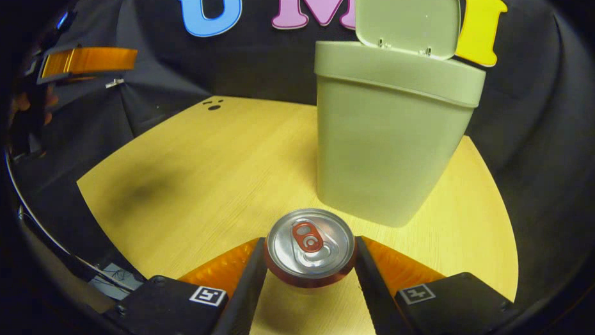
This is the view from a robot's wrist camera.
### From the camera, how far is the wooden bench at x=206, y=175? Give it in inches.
The wooden bench at x=206, y=175 sits about 16.9 inches away.

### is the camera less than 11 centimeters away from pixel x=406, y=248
no

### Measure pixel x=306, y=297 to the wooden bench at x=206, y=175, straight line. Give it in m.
Around 0.345 meters, point to point.

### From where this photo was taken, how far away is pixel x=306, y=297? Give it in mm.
Close to 220 millimeters.

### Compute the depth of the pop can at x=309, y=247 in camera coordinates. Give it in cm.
12.3 centimeters, roughly.

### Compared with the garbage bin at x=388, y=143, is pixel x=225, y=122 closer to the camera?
no

